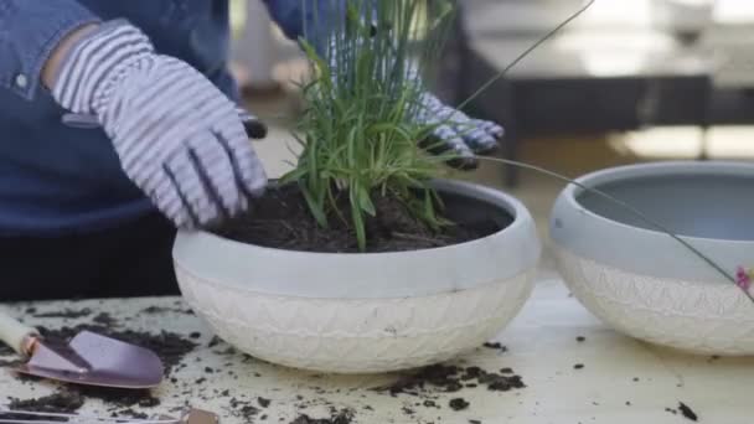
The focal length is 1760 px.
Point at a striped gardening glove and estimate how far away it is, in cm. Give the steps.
Position in the image: (163, 124)
Endpoints: (78, 42), (244, 208)
Size in the image = √((244 − 78)² + (208 − 42)²) = 235 px
Real size ≈ 22.2 cm
Depth = focal length × real size ÷ size in the image = 1760 × 22.2 ÷ 235 = 166.3 cm
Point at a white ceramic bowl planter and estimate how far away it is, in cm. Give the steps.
Position in the image: (365, 294)
Endpoints: (194, 309), (533, 274)
Size in the image = √((533 − 194)² + (309 − 274)²) = 341 px
Real size ≈ 31.2 cm
Depth = focal length × real size ÷ size in the image = 1760 × 31.2 ÷ 341 = 161.0 cm
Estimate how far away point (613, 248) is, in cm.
168.1
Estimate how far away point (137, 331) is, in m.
1.831
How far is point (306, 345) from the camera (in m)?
1.615
